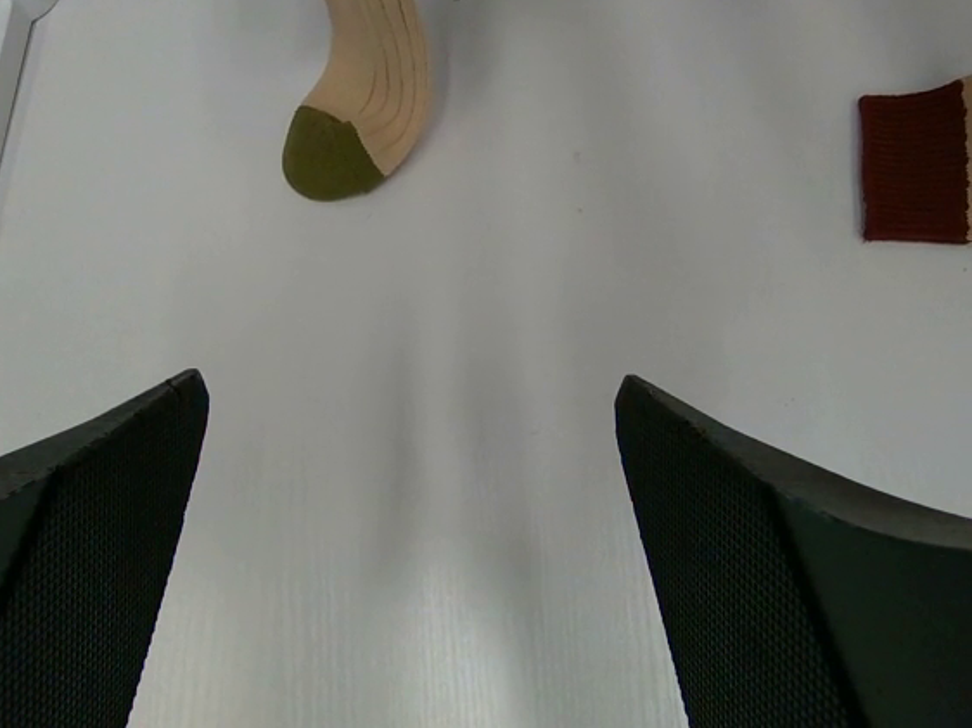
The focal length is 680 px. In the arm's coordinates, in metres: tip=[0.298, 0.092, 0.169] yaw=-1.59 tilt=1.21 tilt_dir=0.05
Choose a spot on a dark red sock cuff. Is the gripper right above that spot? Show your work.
Dark red sock cuff: at (915, 158)
Where the gripper would land: (479, 468)
Gap right in the image ≈ 0.199 m
Gap up in the image ≈ 0.132 m
Image right, in the arm's axes = (cos(yaw), sin(yaw)) = (cos(-1.59), sin(-1.59)) = (-0.019, -1.000)
Image up, in the arm's axes = (-sin(yaw), cos(yaw)) = (1.000, -0.019)
Move = gap right * image right + gap up * image up = 0.199 * (-0.019, -1.000) + 0.132 * (1.000, -0.019) = (0.128, -0.202) m
New position = tip + move = (0.298, 0.092) + (0.128, -0.202) = (0.426, -0.110) m
Distance to move = sqrt(0.128^2 + (-0.202)^2) = 0.239 m
Lined up (within 0.02 m)? 0.239 >= 0.02, so no
